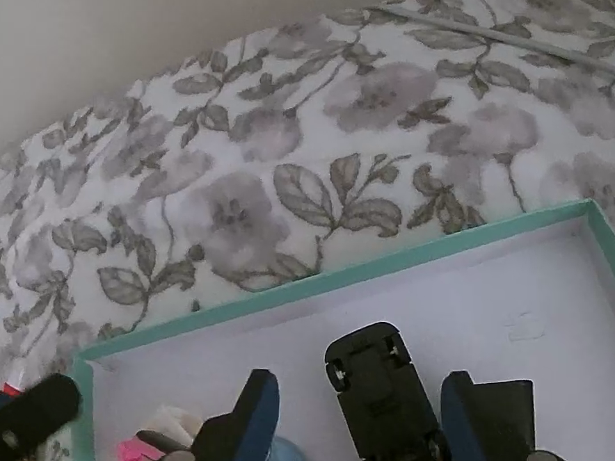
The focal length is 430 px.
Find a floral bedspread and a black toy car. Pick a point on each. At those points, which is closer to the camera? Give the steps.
Floral bedspread: pixel (334, 140), depth ≈ 26.2 cm
Black toy car: pixel (384, 403), depth ≈ 16.5 cm
Compare the depths: 16.5 < 26.2
Closer to the camera: black toy car
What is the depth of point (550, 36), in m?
0.257
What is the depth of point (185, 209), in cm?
25.9
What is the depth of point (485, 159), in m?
0.223
